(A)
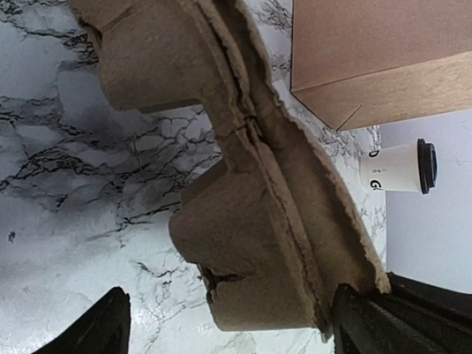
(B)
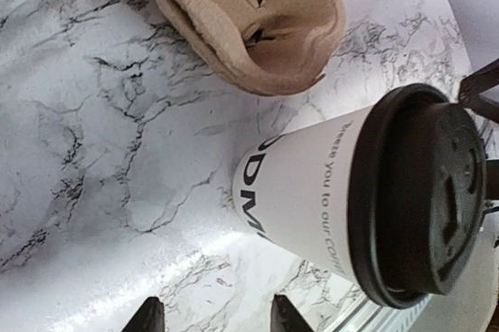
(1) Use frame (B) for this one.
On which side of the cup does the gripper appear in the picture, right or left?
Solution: left
